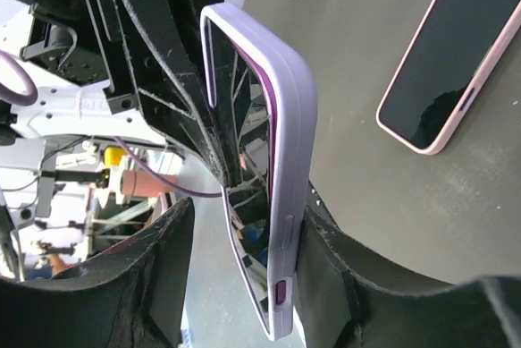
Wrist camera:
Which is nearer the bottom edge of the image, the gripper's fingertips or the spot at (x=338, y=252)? The spot at (x=338, y=252).
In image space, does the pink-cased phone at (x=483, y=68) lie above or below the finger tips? Above.
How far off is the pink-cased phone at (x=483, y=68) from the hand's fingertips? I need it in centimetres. Roughly 21.4 cm.
